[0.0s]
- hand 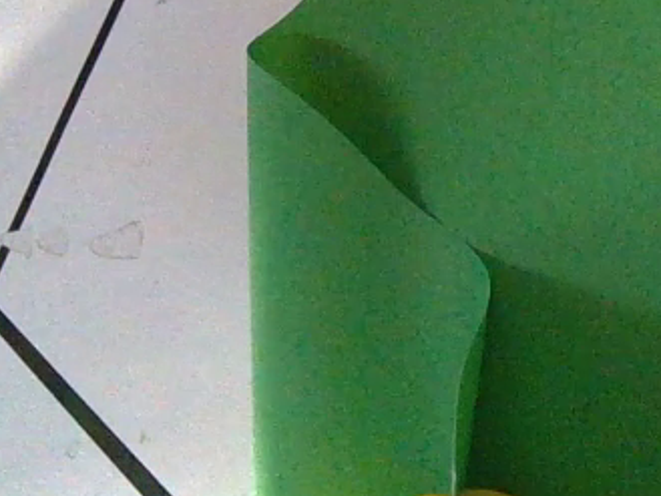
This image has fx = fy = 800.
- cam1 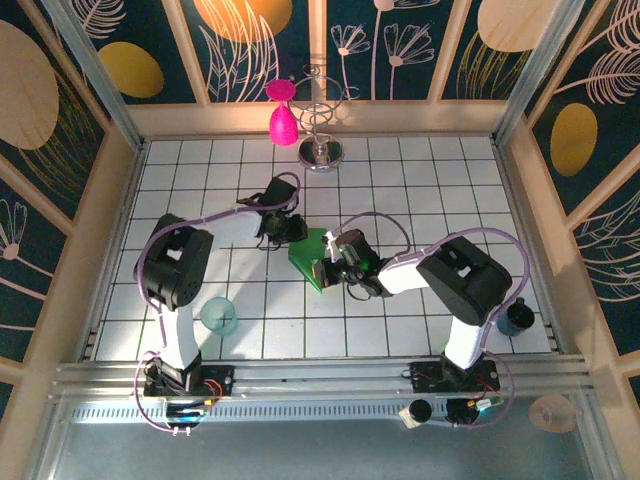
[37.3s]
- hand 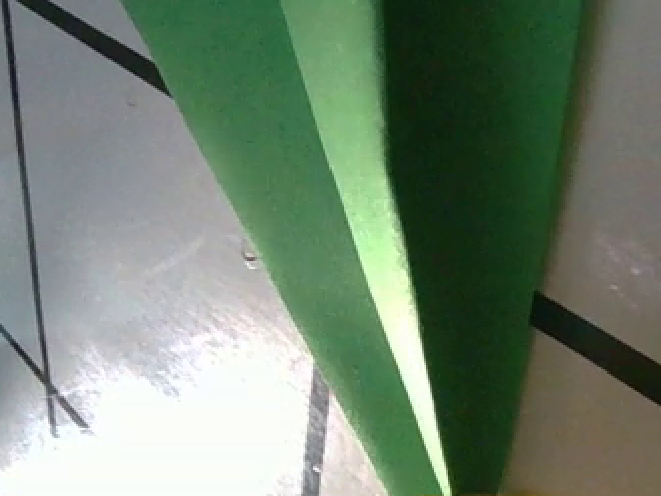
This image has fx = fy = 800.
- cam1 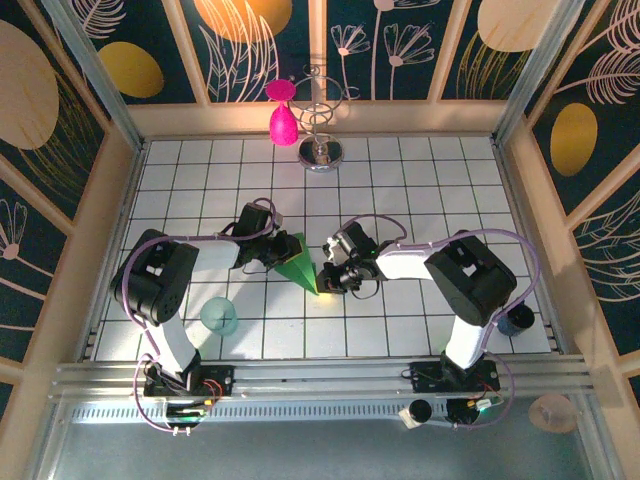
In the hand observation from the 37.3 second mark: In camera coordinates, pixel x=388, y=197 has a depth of 8 centimetres.
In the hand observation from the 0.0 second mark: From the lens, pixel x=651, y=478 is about 8 centimetres away.
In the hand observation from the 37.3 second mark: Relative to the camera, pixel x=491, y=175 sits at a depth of 8 centimetres.
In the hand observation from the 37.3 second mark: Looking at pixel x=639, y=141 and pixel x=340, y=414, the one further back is pixel x=340, y=414.
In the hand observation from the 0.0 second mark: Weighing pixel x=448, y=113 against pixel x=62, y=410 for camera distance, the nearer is pixel x=448, y=113.
